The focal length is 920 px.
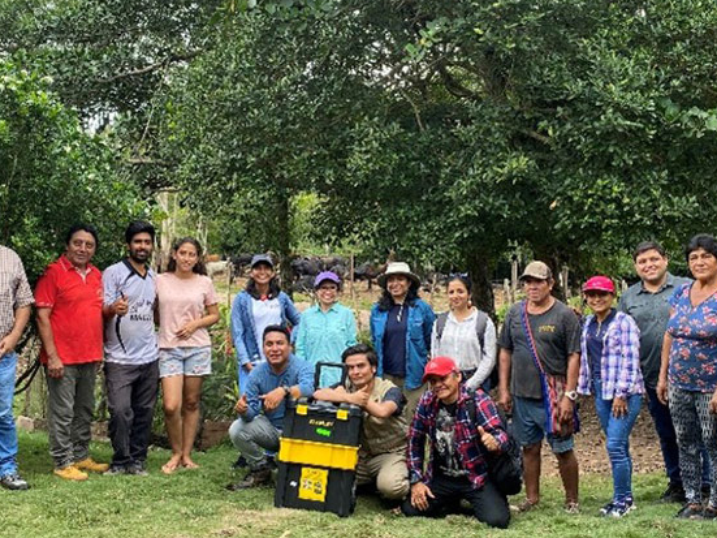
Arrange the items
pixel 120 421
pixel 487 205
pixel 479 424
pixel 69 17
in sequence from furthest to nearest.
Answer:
pixel 69 17
pixel 487 205
pixel 120 421
pixel 479 424

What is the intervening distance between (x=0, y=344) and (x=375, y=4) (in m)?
4.07

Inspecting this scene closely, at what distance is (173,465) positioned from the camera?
6.64 m

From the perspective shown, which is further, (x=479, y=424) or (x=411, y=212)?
(x=411, y=212)

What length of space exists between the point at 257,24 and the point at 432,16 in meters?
1.53

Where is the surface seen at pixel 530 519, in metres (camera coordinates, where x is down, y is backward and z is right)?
(1.47, -5.45, 1.01)

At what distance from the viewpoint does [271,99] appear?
8.02 meters

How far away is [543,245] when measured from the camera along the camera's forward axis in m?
9.38

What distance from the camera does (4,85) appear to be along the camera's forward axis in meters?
6.19

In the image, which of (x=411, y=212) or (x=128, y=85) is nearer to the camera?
(x=411, y=212)

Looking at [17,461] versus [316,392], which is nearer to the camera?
[316,392]

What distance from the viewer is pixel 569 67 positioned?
756cm

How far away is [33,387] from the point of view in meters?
9.10

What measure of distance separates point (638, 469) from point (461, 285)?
119 inches

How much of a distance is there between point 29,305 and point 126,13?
4.64 m

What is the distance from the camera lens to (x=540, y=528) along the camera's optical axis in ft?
17.1

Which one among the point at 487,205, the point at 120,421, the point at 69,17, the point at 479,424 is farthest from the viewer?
the point at 69,17

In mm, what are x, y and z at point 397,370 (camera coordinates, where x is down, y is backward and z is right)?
(690, -6281, 265)

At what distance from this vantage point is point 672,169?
7.87 metres

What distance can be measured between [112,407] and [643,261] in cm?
365

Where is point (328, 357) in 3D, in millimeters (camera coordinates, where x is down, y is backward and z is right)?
(608, -6342, -206)

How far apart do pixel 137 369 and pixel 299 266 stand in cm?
2528

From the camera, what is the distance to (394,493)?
5.59 metres
